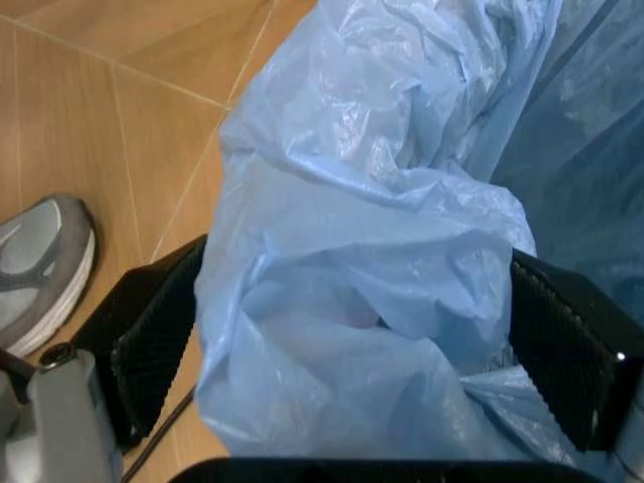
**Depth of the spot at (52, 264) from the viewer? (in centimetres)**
34.0 centimetres

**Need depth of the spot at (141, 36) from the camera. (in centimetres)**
48.7 centimetres

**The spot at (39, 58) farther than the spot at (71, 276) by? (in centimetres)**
13.6 centimetres

